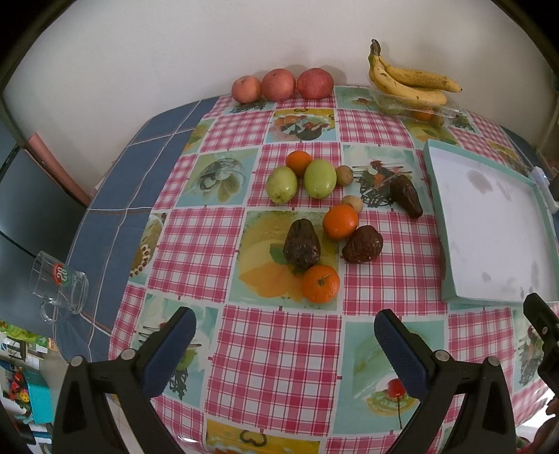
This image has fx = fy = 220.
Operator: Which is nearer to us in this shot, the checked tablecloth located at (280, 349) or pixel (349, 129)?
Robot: The checked tablecloth located at (280, 349)
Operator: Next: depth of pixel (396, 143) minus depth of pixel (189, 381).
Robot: 10.1 cm
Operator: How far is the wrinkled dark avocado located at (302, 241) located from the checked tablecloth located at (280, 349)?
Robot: 10.8 cm
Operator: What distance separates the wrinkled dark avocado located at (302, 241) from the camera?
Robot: 21.0 cm
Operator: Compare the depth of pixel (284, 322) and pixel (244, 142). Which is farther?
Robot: Pixel (244, 142)
